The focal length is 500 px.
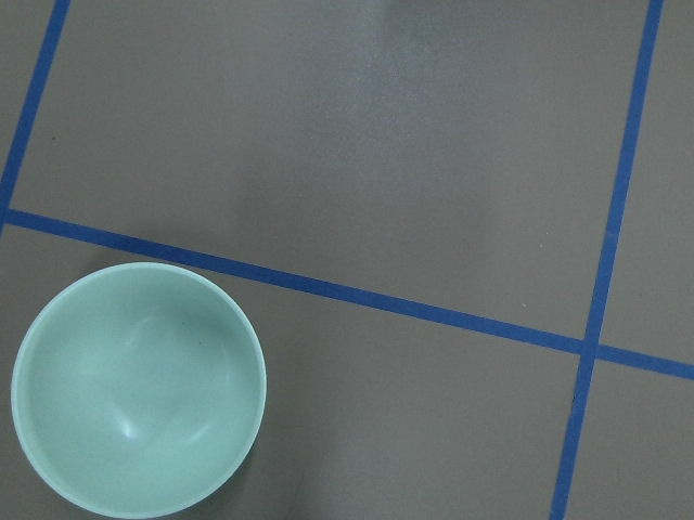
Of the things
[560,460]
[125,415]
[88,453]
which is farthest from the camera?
[560,460]

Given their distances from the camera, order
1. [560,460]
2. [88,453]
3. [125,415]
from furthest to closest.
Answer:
[560,460]
[125,415]
[88,453]

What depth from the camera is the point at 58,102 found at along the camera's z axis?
1.088ft

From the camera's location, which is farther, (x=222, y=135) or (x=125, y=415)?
(x=222, y=135)

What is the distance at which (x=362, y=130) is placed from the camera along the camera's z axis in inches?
13.31

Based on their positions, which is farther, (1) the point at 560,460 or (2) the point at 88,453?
(1) the point at 560,460

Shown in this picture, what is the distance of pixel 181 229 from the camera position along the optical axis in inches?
12.97

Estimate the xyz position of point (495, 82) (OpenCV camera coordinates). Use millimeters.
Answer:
(102, -121, 344)

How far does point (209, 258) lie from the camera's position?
32.9 cm

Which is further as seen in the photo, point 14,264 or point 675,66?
point 675,66

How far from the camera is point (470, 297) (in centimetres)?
33.4

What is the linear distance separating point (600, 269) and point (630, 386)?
81mm

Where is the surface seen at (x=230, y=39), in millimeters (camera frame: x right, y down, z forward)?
(-79, -148, 339)

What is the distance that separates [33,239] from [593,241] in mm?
372

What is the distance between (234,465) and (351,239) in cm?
15.3

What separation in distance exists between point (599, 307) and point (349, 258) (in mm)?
171

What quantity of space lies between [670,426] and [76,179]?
42.8cm

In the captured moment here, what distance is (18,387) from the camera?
264 mm

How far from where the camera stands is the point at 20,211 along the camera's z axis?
0.326 metres

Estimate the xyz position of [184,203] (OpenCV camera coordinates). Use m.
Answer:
(-0.107, -0.036, 0.331)

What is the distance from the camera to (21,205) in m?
0.327

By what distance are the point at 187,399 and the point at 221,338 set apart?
4.5cm

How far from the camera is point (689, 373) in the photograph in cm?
33.6
